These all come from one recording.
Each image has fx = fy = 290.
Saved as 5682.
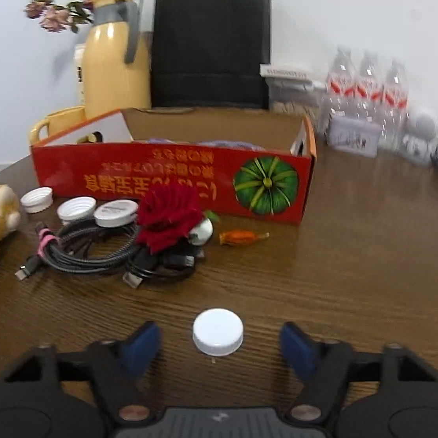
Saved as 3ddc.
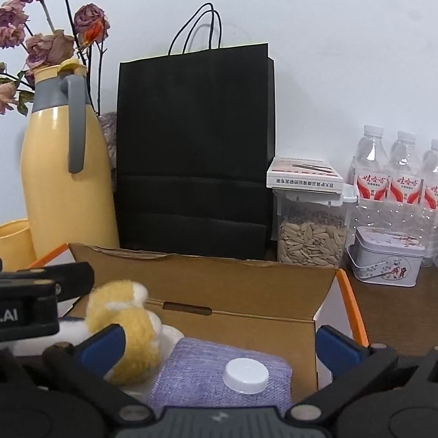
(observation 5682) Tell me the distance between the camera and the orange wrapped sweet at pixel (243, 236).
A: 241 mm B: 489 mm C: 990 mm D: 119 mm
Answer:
A: 241 mm
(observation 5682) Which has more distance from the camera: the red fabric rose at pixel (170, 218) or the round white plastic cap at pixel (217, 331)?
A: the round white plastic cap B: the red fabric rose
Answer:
B: the red fabric rose
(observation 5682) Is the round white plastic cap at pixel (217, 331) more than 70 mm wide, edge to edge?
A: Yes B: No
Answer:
B: No
